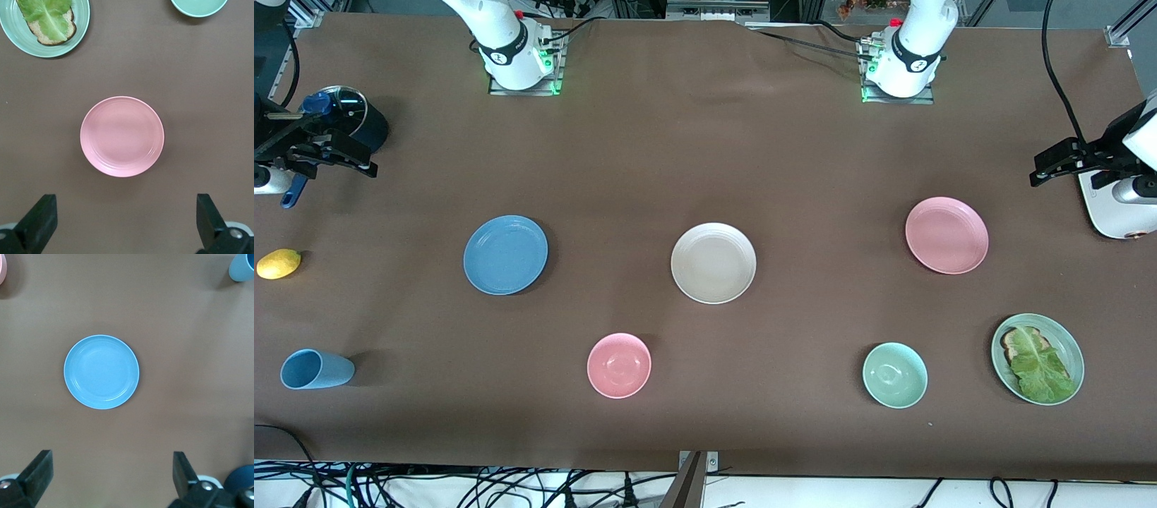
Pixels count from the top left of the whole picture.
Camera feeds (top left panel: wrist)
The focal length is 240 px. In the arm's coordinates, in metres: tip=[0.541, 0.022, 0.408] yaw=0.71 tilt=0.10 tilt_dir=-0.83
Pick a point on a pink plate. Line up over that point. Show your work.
Pink plate: at (122, 135)
Where the gripper would land: (137, 103)
Offset right in the picture ≈ -0.039 m
Offset up in the picture ≈ -0.081 m
Picture right, in the arm's axes = (cos(yaw), sin(yaw)) = (cos(0.71), sin(0.71)) = (0.758, 0.652)
Picture up, in the arm's axes = (-sin(yaw), cos(yaw)) = (-0.652, 0.758)
Move = offset right × picture right + offset up × picture up = -0.039 × (0.758, 0.652) + (-0.081) × (-0.652, 0.758) = (0.023, -0.087) m
Target = tip + move = (0.541, 0.022) + (0.023, -0.087) = (0.564, -0.065) m
Distance to move = √(0.023² + (-0.087)²) = 0.090 m
Lined up to begin with (within 0.02 m)? 0.090 ≥ 0.02, so no
